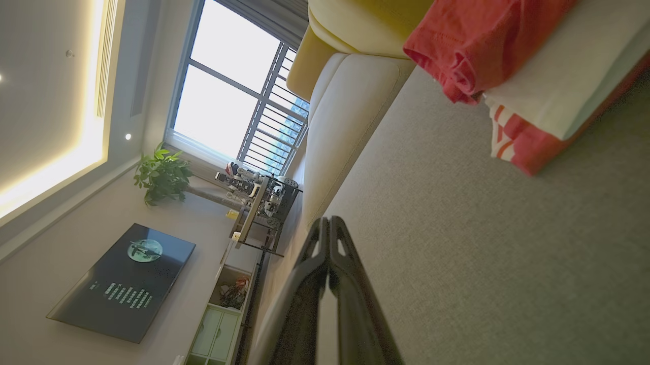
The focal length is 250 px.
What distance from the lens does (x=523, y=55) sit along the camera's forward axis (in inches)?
5.49

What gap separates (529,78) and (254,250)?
2.952 metres

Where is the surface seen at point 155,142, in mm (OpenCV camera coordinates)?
(-2428, -561, 3552)

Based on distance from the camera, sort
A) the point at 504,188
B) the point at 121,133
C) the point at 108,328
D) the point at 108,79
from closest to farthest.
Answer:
the point at 504,188 < the point at 108,328 < the point at 108,79 < the point at 121,133

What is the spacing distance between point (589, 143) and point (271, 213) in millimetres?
3004

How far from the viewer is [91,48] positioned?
7.304ft

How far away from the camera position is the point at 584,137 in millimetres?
123

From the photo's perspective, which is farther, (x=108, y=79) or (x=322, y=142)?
(x=108, y=79)

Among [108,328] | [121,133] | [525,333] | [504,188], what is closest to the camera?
[525,333]

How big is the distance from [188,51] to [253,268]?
280.6 centimetres

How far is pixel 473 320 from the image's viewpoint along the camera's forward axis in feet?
0.461

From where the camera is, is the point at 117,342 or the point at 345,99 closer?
the point at 345,99

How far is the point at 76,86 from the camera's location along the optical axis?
2258 mm

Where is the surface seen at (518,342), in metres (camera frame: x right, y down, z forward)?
(0.094, 0.079, 0.117)

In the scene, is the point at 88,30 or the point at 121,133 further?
the point at 121,133

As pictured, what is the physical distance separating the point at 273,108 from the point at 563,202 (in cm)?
368.8

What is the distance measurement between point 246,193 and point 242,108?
1395 mm

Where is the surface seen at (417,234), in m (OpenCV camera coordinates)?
(0.078, 0.045, 0.209)

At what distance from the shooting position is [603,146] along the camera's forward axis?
0.376 ft

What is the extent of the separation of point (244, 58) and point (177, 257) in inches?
101.44

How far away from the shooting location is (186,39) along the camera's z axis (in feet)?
9.797

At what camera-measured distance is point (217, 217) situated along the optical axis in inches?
132.08

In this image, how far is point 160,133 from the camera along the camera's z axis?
349.5 cm
